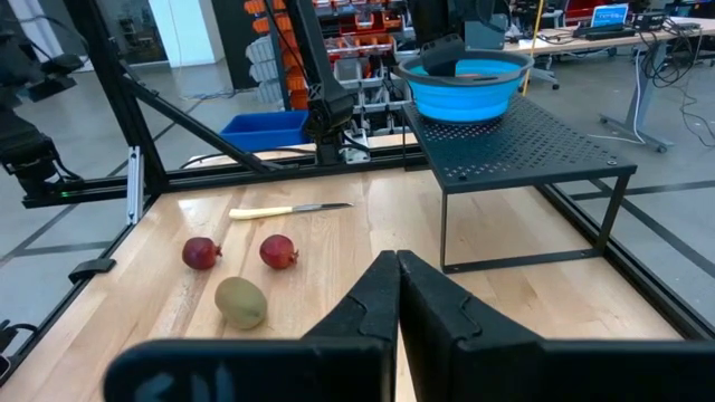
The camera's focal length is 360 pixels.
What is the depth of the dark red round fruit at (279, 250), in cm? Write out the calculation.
True span ≈ 4.7 cm
Opposite edges: (262, 260), (293, 244)
Span in the image = √((293 - 262)² + (260 - 244)²) = 35 px
Distance from the camera = focal length · true span / span in the image = 360 · 4.7 / 35 = 48.3 cm
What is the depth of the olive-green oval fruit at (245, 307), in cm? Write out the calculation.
True span ≈ 6.6 cm
Opposite edges: (224, 280), (257, 323)
Span in the image = √((257 - 224)² + (323 - 280)²) = 54 px
Distance from the camera = focal length · true span / span in the image = 360 · 6.6 / 54 = 44.0 cm
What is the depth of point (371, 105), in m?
2.234
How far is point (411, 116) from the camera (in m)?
0.598
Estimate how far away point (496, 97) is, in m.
0.503
